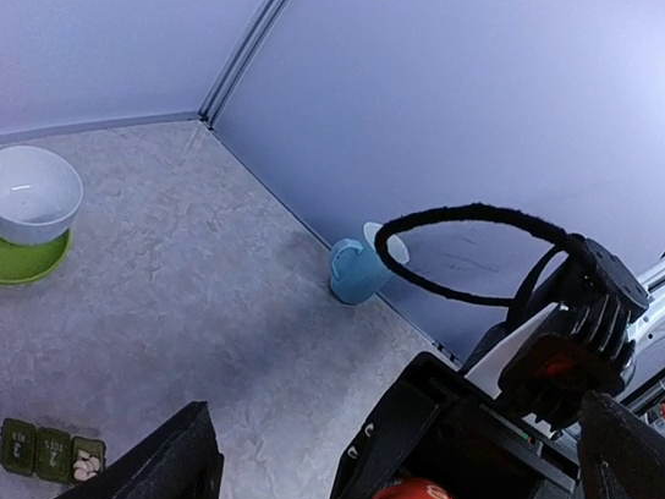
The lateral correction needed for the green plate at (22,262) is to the left.
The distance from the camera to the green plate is 32.1 centimetres.
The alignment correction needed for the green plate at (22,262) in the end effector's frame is 37.2 centimetres left and 9.8 centimetres down.
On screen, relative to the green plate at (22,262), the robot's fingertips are lower.
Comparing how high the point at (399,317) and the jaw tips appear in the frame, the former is higher.
